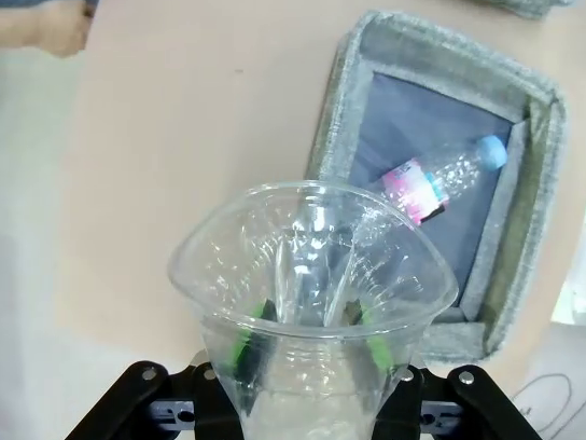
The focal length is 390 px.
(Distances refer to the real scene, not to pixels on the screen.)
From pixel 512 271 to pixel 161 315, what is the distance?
14.58 inches

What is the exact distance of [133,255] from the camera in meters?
0.387

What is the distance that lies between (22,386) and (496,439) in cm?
207.0

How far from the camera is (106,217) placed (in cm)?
37.9

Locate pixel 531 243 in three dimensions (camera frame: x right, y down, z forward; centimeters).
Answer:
(22.8, 2.1, 32.5)

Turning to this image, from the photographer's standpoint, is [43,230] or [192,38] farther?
[43,230]

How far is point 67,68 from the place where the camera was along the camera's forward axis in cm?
114.6

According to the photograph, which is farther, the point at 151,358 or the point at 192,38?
the point at 151,358

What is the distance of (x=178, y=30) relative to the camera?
34.4cm

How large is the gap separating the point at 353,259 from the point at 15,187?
155.4cm

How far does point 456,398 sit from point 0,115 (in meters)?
1.670

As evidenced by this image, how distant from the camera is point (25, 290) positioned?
1.332 meters

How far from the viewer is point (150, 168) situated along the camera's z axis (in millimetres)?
370

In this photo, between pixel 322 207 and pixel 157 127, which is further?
pixel 157 127

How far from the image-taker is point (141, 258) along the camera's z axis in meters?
0.388

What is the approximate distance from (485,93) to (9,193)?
5.191 feet

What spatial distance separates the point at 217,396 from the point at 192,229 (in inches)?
11.78

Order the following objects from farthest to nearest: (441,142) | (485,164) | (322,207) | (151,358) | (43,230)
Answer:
(43,230)
(151,358)
(441,142)
(485,164)
(322,207)

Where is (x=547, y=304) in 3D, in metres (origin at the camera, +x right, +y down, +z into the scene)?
(0.315, 0.103, 0.404)

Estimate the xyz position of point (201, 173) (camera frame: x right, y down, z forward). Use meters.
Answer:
(-0.088, -0.046, 0.371)

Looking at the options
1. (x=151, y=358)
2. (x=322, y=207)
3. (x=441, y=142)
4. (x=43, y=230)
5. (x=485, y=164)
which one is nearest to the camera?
(x=322, y=207)

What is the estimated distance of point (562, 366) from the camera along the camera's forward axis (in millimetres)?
1430

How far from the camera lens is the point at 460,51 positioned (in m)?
0.288
